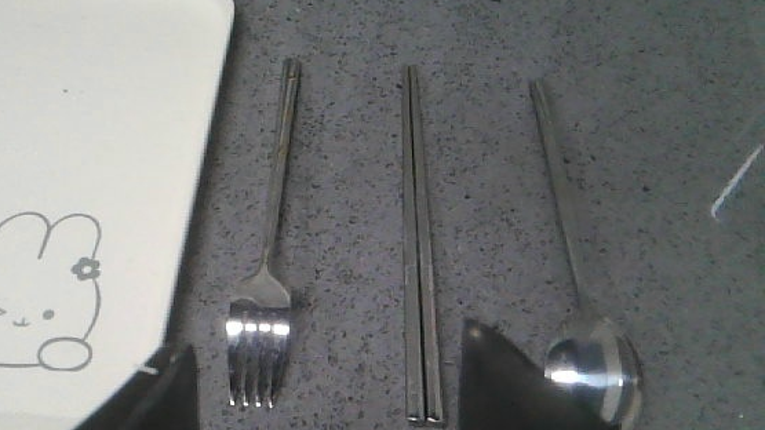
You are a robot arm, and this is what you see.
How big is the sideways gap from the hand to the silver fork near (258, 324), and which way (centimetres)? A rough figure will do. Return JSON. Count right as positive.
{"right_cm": -3}

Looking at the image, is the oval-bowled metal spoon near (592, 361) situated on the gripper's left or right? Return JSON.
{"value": "right"}

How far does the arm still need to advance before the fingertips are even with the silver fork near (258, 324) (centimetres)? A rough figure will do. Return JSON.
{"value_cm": 14}

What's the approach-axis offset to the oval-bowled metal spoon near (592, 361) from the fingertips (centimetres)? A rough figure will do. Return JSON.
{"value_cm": 13}

